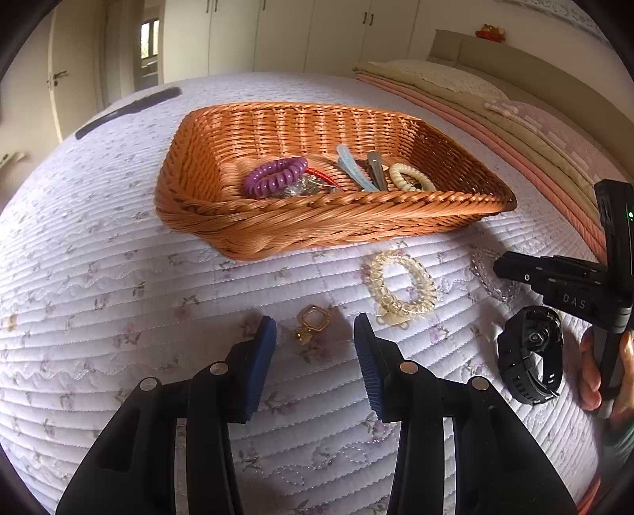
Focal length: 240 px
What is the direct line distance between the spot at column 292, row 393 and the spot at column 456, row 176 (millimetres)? 263
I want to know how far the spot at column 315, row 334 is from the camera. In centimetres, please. 12.7
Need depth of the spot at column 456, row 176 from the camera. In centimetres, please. 23.0
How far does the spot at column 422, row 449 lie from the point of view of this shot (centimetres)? 4.1
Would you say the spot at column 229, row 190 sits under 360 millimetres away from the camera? yes
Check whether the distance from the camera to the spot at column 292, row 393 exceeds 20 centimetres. no
